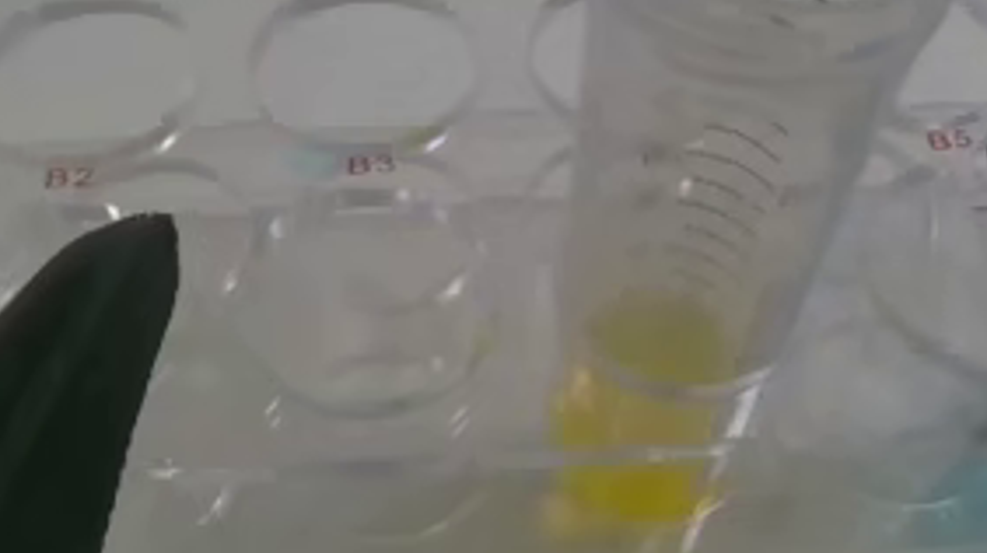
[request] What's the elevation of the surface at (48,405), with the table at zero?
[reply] Its height is 98 millimetres.
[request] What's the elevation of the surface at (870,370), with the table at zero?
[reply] It's 22 millimetres up.
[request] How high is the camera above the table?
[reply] It's 179 millimetres up.
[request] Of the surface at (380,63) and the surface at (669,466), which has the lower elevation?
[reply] It's the surface at (380,63).
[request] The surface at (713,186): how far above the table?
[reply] It's 93 millimetres up.
